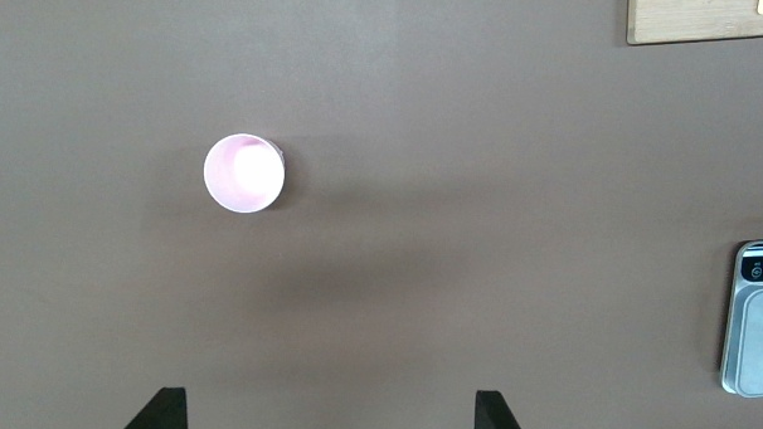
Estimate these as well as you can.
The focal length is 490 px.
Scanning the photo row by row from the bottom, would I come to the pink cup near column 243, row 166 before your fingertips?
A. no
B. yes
A
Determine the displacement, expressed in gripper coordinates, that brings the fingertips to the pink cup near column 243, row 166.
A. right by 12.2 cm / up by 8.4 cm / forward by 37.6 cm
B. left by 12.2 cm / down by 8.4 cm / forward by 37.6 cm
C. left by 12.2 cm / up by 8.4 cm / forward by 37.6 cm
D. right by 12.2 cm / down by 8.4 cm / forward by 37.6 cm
C
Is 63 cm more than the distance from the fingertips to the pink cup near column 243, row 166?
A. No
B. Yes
B
